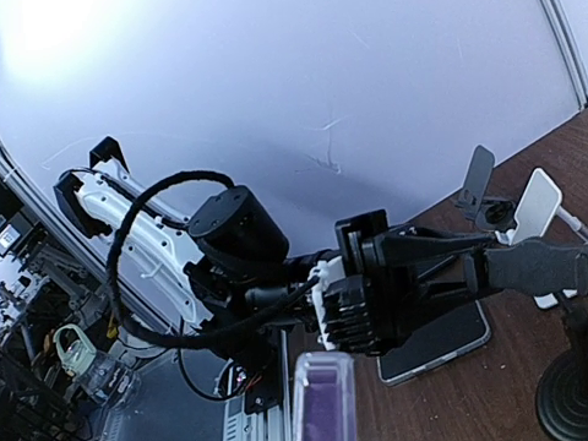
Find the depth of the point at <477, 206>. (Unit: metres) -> Close to 0.543 m.
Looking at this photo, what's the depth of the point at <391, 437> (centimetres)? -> It's 42.1 cm away.
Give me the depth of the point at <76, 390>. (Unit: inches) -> 119.8 in from the camera.
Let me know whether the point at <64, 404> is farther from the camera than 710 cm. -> No.
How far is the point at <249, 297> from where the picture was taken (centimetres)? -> Roughly 34.2 cm.
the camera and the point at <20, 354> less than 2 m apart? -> No.
